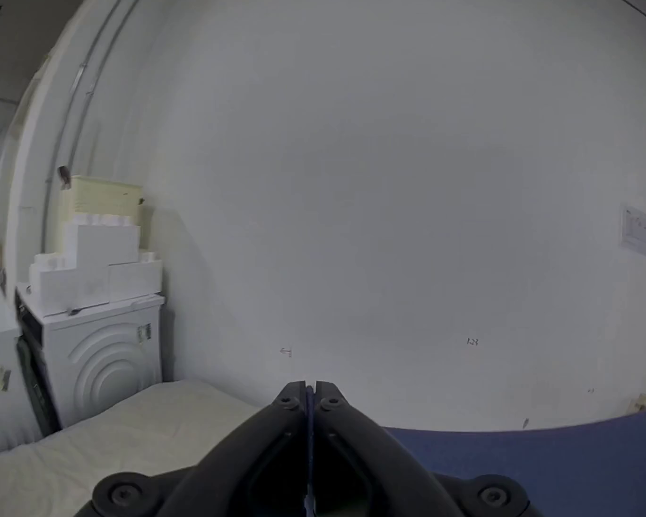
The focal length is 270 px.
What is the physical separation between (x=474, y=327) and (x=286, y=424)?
2.838ft

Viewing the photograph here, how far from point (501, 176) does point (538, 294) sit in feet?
1.323

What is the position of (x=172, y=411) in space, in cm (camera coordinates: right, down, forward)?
(-54.5, 55.6, 76.9)

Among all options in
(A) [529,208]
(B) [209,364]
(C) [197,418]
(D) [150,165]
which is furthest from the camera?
(D) [150,165]

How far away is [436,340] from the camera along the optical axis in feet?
2.625

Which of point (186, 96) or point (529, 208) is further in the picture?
point (186, 96)

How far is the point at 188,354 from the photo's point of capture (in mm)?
1172

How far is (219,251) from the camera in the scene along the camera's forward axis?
1.085 metres

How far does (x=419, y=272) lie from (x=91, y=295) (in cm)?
115.9

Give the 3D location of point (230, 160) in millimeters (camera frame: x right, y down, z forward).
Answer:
(-395, -428, 1066)

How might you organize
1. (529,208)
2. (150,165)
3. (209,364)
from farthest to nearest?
1. (150,165)
2. (209,364)
3. (529,208)

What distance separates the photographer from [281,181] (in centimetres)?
98.0

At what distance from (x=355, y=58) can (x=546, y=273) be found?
1.041 metres

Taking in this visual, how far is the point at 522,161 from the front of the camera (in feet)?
2.285

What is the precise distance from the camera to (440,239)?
31.42 inches

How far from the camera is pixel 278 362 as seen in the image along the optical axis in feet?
3.261

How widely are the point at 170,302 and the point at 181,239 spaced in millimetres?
334

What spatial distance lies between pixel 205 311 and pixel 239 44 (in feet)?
4.508

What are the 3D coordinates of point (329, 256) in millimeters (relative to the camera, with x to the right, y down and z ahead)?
(24, -7, 920)

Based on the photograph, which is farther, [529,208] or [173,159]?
[173,159]

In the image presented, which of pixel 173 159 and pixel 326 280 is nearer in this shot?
pixel 326 280

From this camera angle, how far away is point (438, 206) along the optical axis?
79.9cm

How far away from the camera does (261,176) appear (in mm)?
1011
